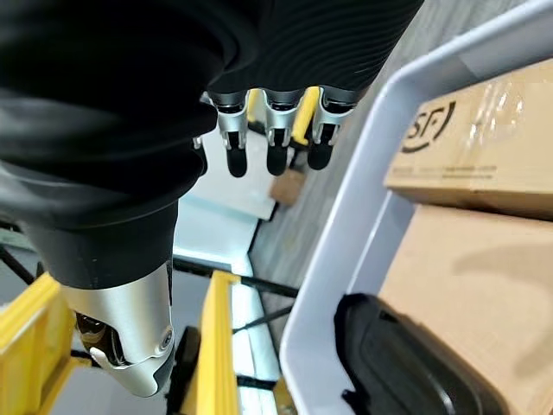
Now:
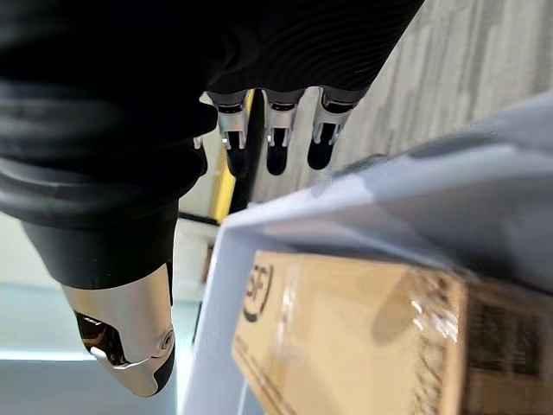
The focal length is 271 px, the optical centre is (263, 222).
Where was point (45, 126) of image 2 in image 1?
on the gripper
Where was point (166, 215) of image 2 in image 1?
on the gripper
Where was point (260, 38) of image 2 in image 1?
on the gripper
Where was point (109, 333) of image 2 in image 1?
on the gripper
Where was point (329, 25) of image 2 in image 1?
on the gripper
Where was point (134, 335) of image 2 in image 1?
on the gripper
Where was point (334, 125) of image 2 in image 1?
on the gripper
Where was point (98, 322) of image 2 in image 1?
on the gripper
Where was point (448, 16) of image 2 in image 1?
out of view
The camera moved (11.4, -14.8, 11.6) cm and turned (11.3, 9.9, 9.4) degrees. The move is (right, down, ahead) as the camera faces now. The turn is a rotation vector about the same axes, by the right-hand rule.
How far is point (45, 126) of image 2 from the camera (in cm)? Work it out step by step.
In image 1: it moves with the camera, so can't triangulate
Estimated depth ≈ 4.5 cm
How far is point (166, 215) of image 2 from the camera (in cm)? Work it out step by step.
In image 1: it moves with the camera, so can't triangulate
Estimated depth ≈ 6.6 cm
